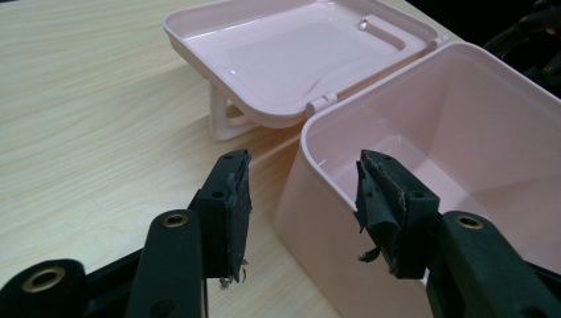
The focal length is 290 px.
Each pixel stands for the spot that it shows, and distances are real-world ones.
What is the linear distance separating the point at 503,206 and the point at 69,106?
0.456 meters

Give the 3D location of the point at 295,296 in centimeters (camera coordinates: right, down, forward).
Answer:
(1.2, 11.1, 23.3)

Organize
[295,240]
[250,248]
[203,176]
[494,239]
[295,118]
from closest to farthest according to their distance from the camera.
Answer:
[494,239] < [295,118] < [295,240] < [250,248] < [203,176]

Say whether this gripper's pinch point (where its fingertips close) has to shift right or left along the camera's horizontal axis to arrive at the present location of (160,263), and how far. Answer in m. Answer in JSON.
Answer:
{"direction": "left", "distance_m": 0.034}

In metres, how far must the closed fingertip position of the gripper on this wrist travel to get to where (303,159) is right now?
0.045

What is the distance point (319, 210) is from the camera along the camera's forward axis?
6.73 inches

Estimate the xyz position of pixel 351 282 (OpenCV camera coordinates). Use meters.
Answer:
(0.046, 0.080, 0.185)

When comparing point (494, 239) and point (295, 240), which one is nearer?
point (494, 239)

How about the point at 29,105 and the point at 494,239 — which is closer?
the point at 494,239

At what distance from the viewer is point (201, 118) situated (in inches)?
12.40

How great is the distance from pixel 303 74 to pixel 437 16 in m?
0.621

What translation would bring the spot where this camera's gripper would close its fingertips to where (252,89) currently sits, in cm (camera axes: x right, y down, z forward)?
(-3.1, -6.0, 10.3)

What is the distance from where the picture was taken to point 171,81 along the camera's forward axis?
337 millimetres

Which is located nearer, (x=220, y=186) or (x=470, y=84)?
(x=220, y=186)

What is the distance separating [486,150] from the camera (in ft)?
0.928

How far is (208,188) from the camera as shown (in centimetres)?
7.9

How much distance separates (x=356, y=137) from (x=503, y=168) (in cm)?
15.1

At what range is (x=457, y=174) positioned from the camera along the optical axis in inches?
12.52

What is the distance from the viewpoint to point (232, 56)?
245 mm

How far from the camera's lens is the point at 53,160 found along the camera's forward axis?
258 mm

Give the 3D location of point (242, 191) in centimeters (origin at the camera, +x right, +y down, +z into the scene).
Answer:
(-1.2, 1.0, 9.0)

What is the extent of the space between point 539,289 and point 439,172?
12.16 inches

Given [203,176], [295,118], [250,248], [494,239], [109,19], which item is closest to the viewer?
[494,239]

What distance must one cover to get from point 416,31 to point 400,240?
0.884ft

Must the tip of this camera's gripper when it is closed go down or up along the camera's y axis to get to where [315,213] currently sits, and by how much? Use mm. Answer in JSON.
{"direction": "down", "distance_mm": 26}

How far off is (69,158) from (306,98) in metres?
0.225

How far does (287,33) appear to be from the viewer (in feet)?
0.922
